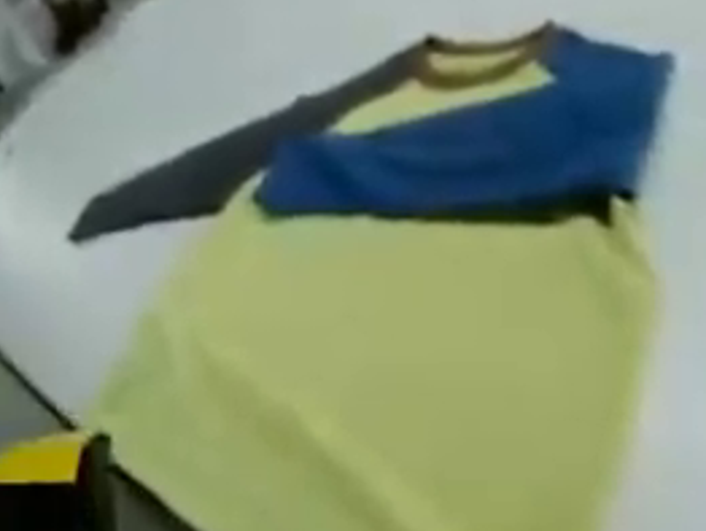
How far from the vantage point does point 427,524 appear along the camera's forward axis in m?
0.239

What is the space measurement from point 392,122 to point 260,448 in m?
0.281

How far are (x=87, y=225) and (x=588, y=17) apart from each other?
600mm

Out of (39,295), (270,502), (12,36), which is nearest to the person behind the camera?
(270,502)

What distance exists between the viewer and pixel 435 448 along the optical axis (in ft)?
0.858

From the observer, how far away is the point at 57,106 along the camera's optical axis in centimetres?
130.6

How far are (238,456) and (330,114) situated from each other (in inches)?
12.83

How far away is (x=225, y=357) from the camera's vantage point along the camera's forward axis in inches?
14.77

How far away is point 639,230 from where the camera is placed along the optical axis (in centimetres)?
27.1

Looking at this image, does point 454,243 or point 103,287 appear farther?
point 103,287

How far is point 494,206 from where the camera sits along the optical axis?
33.6cm

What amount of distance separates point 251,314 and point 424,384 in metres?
0.149

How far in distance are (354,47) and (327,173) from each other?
9.12 inches

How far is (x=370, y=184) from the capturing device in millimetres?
411

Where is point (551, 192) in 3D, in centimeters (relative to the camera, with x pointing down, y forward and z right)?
(-4.0, 31.1, 11.2)

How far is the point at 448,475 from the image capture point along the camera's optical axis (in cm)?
24.9

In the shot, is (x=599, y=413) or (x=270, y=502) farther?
(x=270, y=502)

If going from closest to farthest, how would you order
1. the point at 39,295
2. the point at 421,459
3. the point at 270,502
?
the point at 421,459 < the point at 270,502 < the point at 39,295

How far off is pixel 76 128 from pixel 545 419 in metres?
1.051

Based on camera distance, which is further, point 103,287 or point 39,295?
point 39,295

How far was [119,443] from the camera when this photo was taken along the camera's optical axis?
37.4 cm

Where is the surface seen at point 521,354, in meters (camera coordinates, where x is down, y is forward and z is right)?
(0.045, 0.271, 0.081)

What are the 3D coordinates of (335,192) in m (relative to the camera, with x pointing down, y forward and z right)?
(-0.054, 0.430, -0.013)
